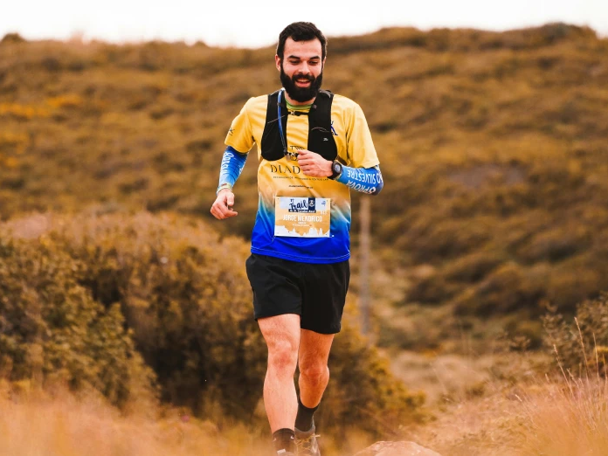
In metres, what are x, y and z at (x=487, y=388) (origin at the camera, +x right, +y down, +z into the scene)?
(1.50, 1.31, 15.28)

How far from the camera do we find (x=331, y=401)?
22.5m

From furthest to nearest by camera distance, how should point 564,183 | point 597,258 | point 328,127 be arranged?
point 564,183
point 597,258
point 328,127

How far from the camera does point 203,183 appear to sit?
78.7 m

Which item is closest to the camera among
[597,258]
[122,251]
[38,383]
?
[38,383]

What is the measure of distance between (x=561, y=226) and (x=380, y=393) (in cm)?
5059

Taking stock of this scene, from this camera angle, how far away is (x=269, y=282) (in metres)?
9.88

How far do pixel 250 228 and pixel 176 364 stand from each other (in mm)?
48372

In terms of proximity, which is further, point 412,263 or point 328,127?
point 412,263

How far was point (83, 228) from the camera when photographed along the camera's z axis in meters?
23.4

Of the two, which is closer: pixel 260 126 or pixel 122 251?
pixel 260 126

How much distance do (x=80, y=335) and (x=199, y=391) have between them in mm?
3156

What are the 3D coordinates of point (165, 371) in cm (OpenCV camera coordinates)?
(-164, 171, 2226)

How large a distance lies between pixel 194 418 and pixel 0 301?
227 centimetres

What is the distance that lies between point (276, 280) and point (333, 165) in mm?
742

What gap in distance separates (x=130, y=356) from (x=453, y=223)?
57.9m

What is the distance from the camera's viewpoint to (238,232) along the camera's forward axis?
2768 inches

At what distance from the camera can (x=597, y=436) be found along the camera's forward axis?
950cm

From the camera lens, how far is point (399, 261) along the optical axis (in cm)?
7607

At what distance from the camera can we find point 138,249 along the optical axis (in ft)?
75.2

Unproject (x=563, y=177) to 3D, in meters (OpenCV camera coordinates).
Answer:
(11.06, -2.14, 79.78)

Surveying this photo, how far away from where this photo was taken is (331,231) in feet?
33.2

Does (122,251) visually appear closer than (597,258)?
Yes
